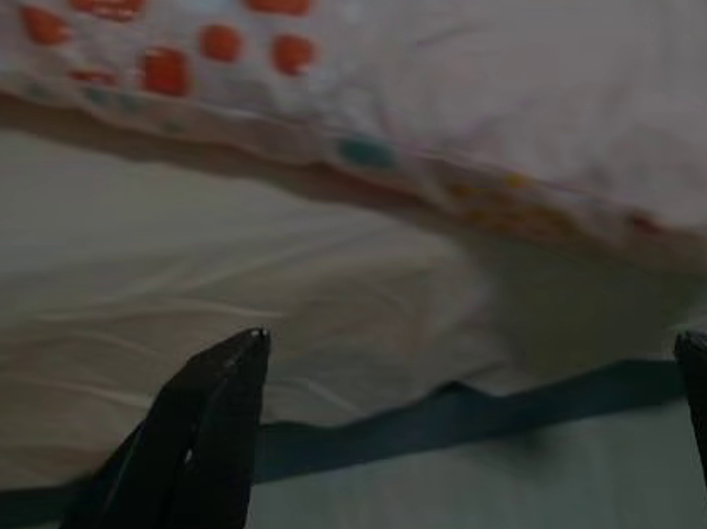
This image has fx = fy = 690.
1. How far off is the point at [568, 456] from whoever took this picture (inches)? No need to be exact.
32
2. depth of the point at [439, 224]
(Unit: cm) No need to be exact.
43
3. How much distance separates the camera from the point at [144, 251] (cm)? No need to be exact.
43
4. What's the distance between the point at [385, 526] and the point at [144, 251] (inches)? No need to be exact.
20
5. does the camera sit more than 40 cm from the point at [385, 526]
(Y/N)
Y
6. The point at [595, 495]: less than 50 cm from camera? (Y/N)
N
